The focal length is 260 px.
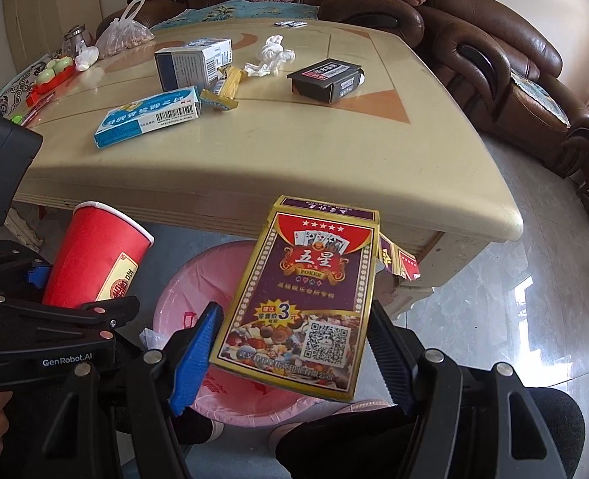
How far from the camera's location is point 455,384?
0.055 m

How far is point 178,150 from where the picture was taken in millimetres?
203

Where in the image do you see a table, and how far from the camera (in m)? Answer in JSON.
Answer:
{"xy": [296, 156], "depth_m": 0.202}

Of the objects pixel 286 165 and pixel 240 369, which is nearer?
pixel 240 369

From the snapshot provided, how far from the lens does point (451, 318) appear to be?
0.593 metres

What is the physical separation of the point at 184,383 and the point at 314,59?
1.441ft

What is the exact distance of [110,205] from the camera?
23.4 centimetres

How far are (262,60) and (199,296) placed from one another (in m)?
0.377

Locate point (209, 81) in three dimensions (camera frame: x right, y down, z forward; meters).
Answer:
(-0.095, -0.177, 0.240)

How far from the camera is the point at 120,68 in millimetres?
373

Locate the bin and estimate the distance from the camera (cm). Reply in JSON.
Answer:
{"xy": [182, 296], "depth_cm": 35.7}

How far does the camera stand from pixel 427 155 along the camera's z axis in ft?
0.714

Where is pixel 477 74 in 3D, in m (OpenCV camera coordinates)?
(0.923, -0.832, 0.865)

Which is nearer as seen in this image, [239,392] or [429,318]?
[239,392]

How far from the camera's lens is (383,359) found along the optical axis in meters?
0.086

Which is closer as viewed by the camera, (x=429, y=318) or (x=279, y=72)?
(x=279, y=72)

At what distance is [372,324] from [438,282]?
27.0 cm

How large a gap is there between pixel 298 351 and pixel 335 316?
21 mm

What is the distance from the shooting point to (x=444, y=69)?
36.30 inches

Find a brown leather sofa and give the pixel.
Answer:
[381, 8]
